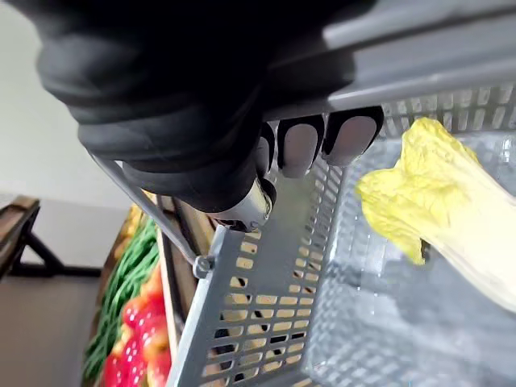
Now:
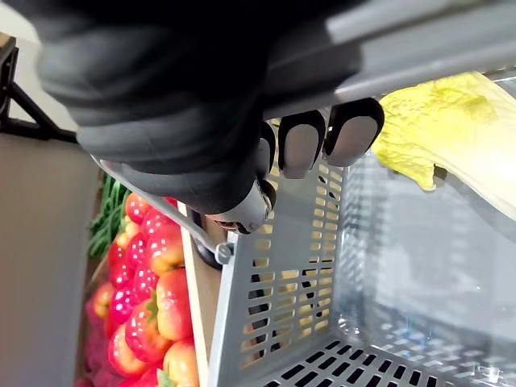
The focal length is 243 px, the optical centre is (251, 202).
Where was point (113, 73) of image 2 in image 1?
on the gripper
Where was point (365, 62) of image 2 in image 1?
on the gripper
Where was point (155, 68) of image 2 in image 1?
on the gripper
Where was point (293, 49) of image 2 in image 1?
on the gripper
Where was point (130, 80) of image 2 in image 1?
on the gripper
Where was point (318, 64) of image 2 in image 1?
on the gripper
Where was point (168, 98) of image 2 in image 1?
on the gripper
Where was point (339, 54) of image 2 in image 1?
on the gripper
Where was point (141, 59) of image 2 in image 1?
on the gripper
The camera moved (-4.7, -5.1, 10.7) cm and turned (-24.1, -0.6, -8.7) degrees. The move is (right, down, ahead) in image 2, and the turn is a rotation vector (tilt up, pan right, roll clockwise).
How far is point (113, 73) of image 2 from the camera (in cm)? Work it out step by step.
Match in image 1: it moves with the camera, so can't triangulate
Depth ~ 4.1 cm
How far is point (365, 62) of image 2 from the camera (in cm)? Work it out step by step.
Match in image 1: it moves with the camera, so can't triangulate
Depth ~ 6.1 cm
